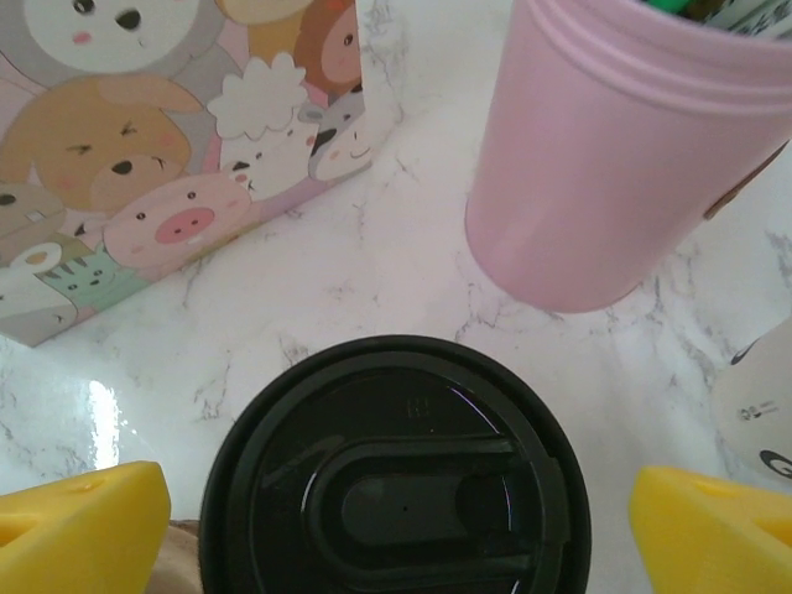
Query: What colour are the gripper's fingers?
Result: Yellow
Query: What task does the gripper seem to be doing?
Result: It seems to be moving in to grasp the round lidded container between its jaws.
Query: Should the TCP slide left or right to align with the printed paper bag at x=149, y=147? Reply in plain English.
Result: Looks like left.
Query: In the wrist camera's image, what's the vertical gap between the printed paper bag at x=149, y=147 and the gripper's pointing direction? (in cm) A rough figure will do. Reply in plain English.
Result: About 4 centimetres up.
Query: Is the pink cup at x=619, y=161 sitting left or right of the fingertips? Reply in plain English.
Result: Right, judging by the image.
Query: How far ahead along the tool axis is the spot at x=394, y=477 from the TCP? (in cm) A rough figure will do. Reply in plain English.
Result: About 1 centimetre, forward only.
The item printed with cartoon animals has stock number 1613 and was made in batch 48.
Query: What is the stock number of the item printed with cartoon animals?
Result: 1613
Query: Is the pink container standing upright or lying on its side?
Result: The pink container is standing upright.
